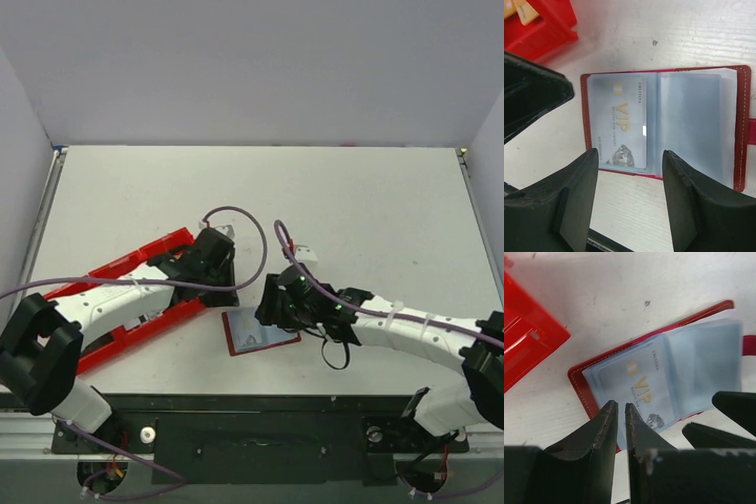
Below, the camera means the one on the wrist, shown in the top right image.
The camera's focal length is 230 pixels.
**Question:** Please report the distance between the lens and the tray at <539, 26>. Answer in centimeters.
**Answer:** 20.0 cm

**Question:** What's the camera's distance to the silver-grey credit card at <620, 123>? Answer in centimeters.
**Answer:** 22.5 cm

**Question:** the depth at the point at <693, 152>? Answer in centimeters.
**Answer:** 20.5 cm

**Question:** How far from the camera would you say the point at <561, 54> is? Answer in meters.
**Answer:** 0.249 m

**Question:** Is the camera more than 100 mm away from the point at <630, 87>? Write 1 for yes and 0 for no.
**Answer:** 1

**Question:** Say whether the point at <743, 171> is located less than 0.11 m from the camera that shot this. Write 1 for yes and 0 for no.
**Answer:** 0

